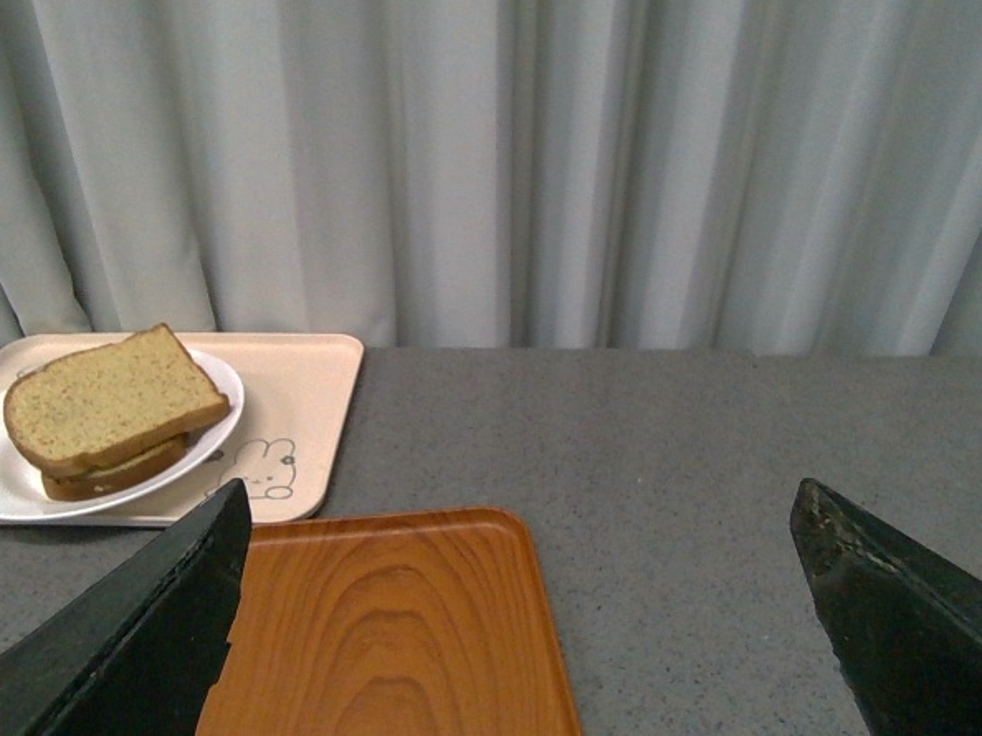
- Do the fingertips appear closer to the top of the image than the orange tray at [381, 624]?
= yes
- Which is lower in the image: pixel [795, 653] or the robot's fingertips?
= pixel [795, 653]
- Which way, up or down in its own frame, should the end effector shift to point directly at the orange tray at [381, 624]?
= down
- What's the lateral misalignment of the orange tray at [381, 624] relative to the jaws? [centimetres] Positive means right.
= -5.4
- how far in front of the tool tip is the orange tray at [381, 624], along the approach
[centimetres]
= 18.9
